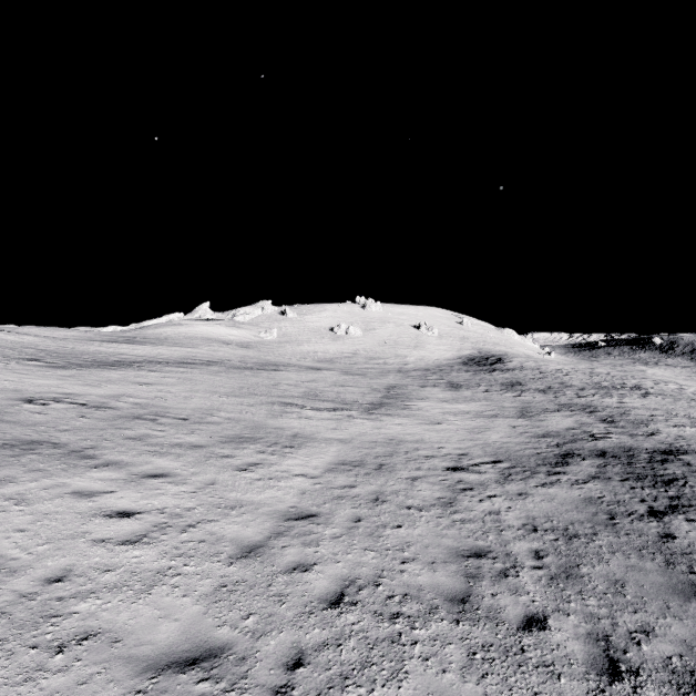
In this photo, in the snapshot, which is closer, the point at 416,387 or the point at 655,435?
the point at 655,435

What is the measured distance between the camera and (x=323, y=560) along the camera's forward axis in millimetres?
7113

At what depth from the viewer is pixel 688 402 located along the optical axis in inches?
1211

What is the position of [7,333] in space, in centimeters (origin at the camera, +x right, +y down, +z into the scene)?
(-3323, -137, 3451)

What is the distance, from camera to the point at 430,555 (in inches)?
299

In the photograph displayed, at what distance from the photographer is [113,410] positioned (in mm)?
14397

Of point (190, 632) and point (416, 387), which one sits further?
point (416, 387)

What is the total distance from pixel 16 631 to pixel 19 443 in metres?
7.41

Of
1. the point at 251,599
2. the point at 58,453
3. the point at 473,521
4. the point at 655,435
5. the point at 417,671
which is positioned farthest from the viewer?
the point at 655,435

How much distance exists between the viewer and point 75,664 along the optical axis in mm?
4465

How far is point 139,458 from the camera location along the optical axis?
10553mm

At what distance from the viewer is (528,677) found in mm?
4875

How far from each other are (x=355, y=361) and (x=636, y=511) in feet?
179

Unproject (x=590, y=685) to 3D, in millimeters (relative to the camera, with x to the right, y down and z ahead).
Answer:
(3304, 4614, 4834)

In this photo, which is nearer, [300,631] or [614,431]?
[300,631]

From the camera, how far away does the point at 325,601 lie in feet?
19.7

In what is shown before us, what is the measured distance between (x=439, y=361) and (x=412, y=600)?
67.2 m

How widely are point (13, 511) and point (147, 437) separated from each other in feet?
16.5

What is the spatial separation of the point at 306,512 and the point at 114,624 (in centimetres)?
452

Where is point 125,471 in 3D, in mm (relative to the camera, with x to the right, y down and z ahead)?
(-6047, 3388, 9631)

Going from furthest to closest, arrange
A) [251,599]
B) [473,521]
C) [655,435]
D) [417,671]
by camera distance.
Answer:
[655,435] > [473,521] > [251,599] > [417,671]

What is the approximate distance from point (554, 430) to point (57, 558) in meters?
21.9

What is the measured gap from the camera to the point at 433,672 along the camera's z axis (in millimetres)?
4840
